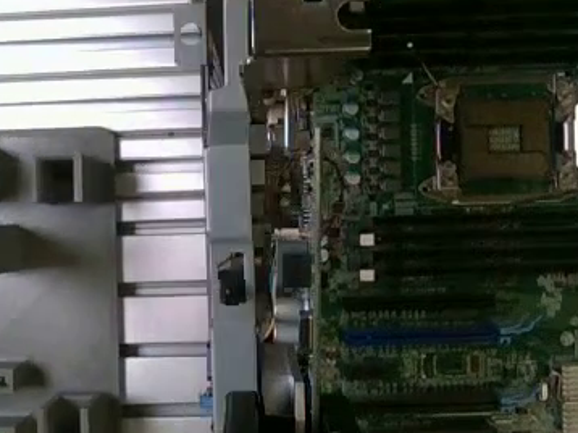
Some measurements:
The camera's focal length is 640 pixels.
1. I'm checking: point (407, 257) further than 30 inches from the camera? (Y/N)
N
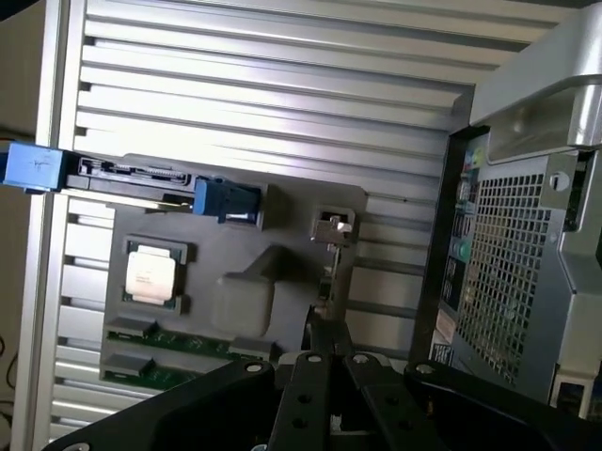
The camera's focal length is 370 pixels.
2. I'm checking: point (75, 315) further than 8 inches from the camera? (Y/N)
Y
